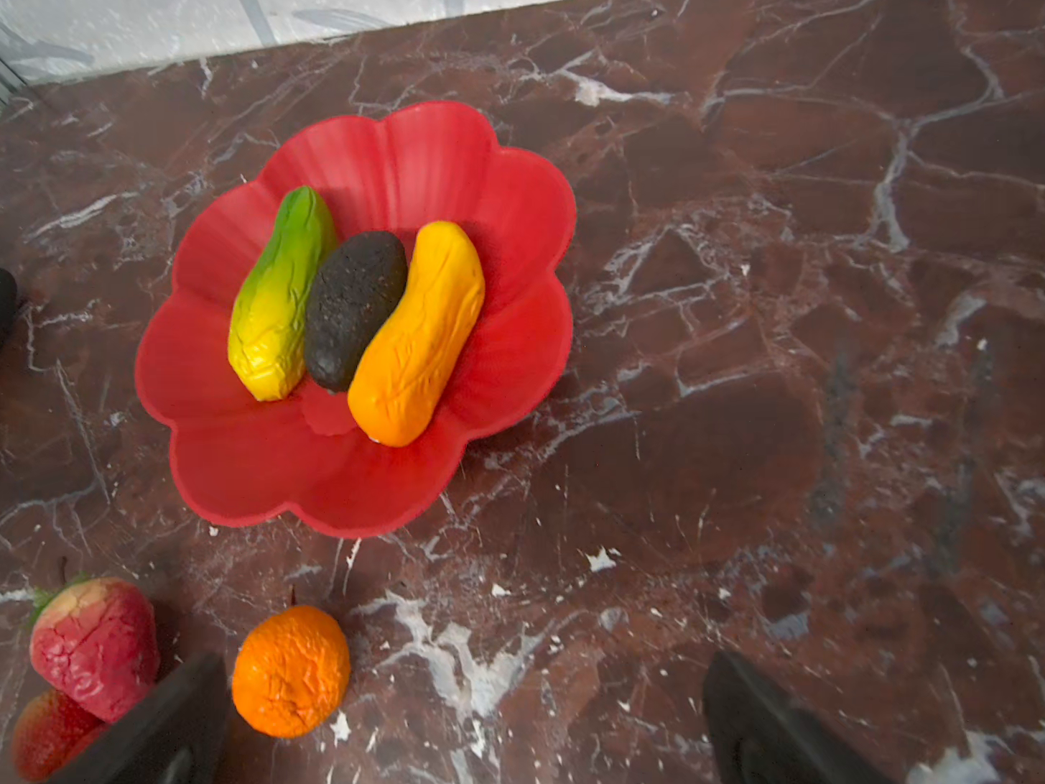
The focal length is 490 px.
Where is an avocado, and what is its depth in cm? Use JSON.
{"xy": [360, 279], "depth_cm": 26.6}
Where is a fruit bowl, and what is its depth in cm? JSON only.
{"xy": [423, 166], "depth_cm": 31.2}
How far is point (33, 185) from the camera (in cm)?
48.8
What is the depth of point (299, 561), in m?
0.266
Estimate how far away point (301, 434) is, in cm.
28.9
